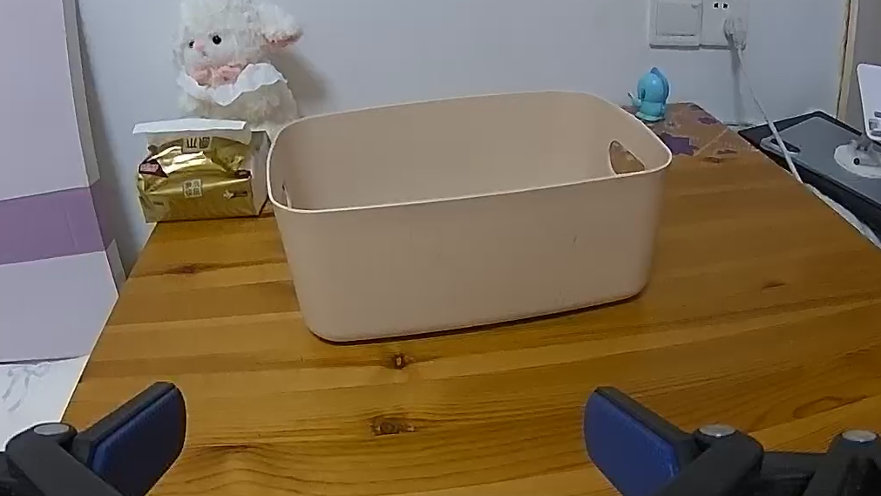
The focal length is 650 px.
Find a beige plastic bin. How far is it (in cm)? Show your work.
Position in the image: (464, 227)
Endpoints: (280, 237), (664, 186)
Span in the image = sqrt((664 - 280)**2 + (237 - 186)**2) = 387 px
True span ~ 26.2 cm
Depth = focal length * true span / span in the image = 650 * 26.2 / 387 = 44.0 cm
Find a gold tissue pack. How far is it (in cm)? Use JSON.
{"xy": [199, 177], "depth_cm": 65.4}
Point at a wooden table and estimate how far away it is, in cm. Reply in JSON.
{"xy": [473, 406], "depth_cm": 40.2}
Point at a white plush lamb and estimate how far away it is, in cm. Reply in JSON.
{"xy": [232, 60], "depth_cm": 70.7}
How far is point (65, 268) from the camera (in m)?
0.803
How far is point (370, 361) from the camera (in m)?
0.449
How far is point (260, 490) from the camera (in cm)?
35.4
